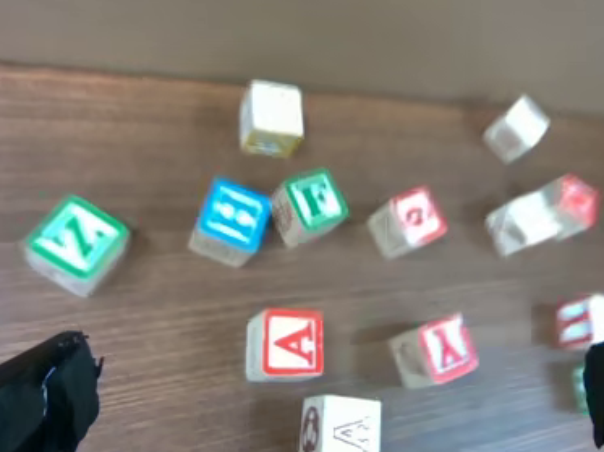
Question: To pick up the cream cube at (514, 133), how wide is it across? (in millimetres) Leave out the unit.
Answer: 31

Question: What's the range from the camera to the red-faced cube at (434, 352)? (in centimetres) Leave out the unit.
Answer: 28.0

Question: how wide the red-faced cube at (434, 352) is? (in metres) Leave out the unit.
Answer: 0.030

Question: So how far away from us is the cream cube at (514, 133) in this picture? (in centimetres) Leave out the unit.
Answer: 38.8

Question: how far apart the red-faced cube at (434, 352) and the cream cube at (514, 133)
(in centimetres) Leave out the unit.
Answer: 18.1

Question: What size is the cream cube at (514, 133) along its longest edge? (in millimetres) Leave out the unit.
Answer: 47

